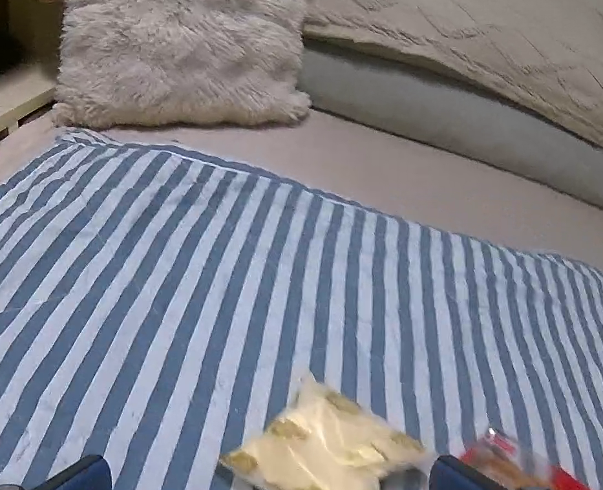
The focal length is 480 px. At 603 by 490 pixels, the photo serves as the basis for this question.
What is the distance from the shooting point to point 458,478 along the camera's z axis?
0.383ft

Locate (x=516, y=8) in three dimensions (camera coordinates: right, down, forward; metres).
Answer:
(0.404, -0.469, 0.772)

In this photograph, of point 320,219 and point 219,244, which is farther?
point 320,219

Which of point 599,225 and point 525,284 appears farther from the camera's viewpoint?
point 599,225

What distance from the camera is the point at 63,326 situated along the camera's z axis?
255mm

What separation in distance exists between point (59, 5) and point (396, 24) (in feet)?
1.774

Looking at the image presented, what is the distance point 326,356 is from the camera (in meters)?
0.307

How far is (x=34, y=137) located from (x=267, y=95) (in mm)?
305

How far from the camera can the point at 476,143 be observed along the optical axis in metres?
0.773

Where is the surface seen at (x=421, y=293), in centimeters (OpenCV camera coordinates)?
(9.8, 3.7, 38.8)

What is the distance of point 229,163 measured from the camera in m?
0.467

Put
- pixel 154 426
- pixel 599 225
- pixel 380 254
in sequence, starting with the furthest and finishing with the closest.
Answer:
pixel 599 225, pixel 380 254, pixel 154 426

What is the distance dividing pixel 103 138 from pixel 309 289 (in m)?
0.280

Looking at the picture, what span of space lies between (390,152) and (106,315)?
531 millimetres

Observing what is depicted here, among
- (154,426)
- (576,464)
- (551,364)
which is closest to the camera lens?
(154,426)

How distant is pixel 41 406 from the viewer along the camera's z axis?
0.207 metres

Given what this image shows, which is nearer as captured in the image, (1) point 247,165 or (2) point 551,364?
(2) point 551,364

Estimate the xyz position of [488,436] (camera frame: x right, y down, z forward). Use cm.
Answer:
(11.5, 10.9, 25.8)

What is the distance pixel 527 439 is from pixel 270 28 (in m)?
0.563

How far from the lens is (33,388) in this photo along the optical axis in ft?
0.700

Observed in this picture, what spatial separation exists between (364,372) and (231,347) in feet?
0.288

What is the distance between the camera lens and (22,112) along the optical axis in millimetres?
505

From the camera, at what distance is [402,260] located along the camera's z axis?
0.416m
